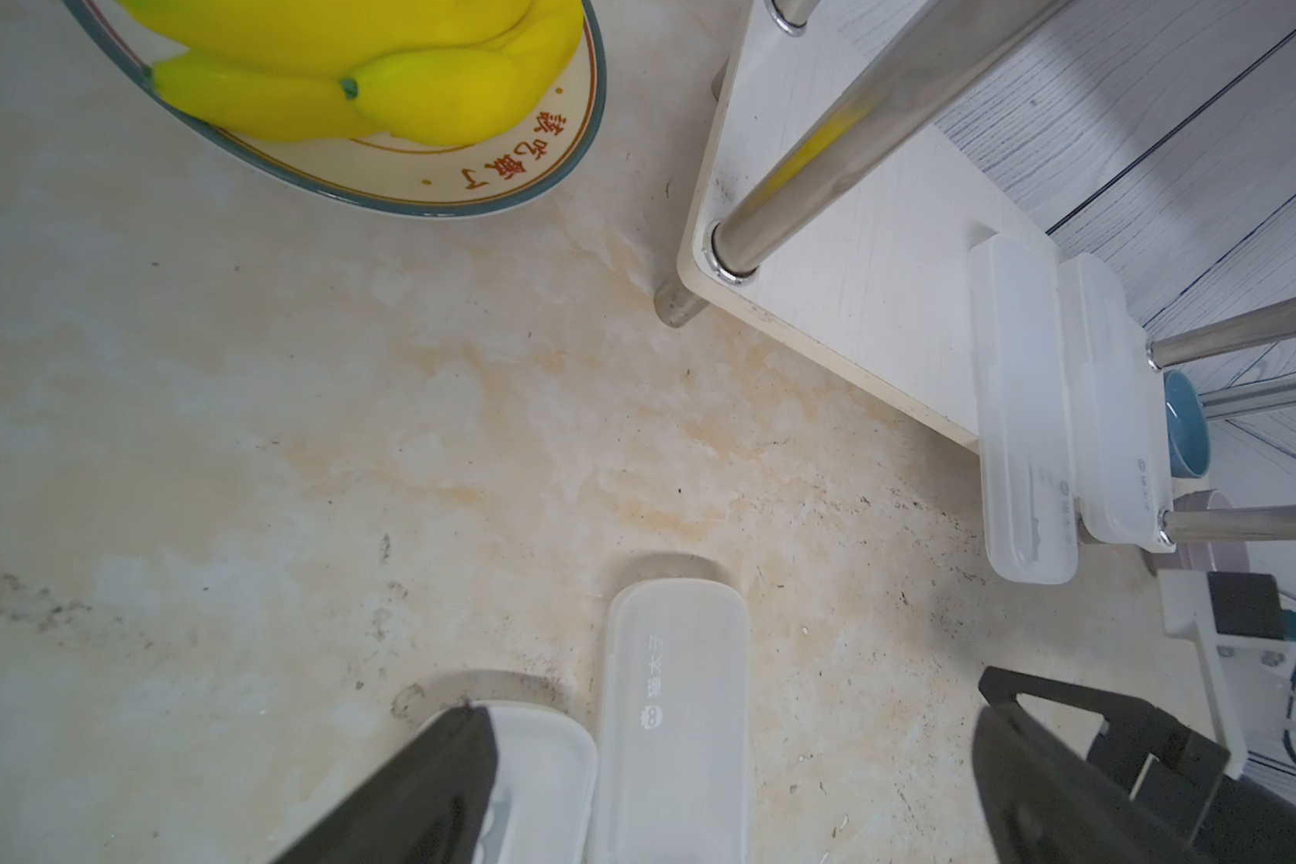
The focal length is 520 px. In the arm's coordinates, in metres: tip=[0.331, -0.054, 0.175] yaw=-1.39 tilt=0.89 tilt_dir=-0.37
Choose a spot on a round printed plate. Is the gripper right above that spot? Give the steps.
Round printed plate: at (382, 173)
Going straight down, the gripper lands at: (517, 636)
Error right in the image ~ -0.075 m
Error up in the image ~ 0.176 m
Image right, in the arm's axes = (cos(yaw), sin(yaw)) = (cos(-1.39), sin(-1.39)) = (0.180, -0.984)
Image up, in the arm's axes = (-sin(yaw), cos(yaw)) = (0.984, 0.180)
Move = error right * image right + error up * image up = -0.075 * (0.180, -0.984) + 0.176 * (0.984, 0.180) = (0.160, 0.105) m
Goal = tip + move = (0.331, -0.054) + (0.160, 0.105) = (0.491, 0.051) m
Length of the move = sqrt(0.160**2 + 0.105**2) = 0.191 m
Lined up (within 0.02 m)? 0.191 >= 0.02, so no
